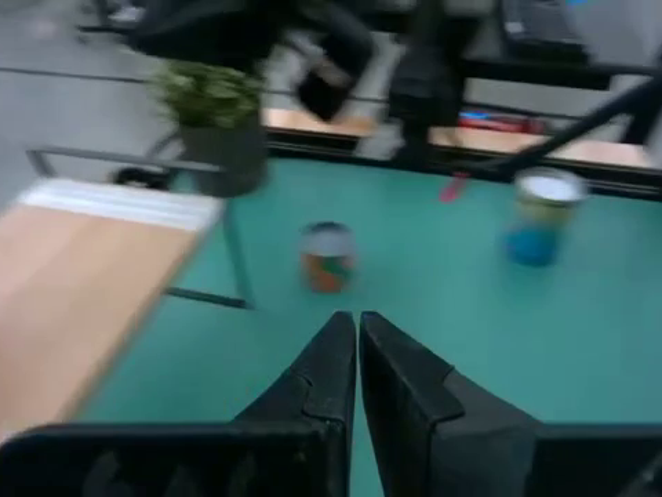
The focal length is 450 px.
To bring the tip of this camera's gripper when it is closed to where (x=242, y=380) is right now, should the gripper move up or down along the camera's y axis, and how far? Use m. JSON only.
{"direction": "down", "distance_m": 0.109}

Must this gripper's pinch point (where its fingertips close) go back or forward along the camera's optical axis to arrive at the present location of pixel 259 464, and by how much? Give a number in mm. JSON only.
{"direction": "back", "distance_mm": 75}

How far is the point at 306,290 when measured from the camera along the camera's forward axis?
1.711ft

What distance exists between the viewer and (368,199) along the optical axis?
25.90 inches

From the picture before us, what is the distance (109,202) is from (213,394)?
8.03 inches

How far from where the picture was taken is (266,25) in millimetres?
250

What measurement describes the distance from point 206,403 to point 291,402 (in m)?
0.389

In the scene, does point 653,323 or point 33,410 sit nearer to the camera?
point 33,410

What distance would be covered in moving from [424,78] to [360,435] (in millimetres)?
453

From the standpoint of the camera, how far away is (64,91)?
3138mm

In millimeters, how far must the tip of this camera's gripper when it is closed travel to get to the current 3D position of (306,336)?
371

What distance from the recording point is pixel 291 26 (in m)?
0.257

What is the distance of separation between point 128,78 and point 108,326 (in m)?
3.508

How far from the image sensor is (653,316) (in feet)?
1.606

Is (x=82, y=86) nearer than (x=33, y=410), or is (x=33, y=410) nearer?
(x=33, y=410)

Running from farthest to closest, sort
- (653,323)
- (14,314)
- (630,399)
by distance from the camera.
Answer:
(653,323) > (630,399) > (14,314)

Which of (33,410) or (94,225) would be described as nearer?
(33,410)

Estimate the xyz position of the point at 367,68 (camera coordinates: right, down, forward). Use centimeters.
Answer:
(2.0, -10.1, 25.2)

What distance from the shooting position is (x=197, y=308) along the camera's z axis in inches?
19.81

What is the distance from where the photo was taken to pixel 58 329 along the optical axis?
29.7cm

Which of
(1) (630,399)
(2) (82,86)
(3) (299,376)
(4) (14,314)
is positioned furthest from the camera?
(2) (82,86)

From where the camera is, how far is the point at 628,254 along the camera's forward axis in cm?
56.3

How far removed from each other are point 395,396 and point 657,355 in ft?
1.642

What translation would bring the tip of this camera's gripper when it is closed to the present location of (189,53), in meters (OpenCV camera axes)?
(-0.083, -0.126, 0.130)

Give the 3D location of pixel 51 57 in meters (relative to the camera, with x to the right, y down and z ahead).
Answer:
(-2.342, -1.601, 3.643)

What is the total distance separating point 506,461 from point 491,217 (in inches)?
24.43

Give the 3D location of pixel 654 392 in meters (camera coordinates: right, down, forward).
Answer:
(0.301, 0.134, 0.421)
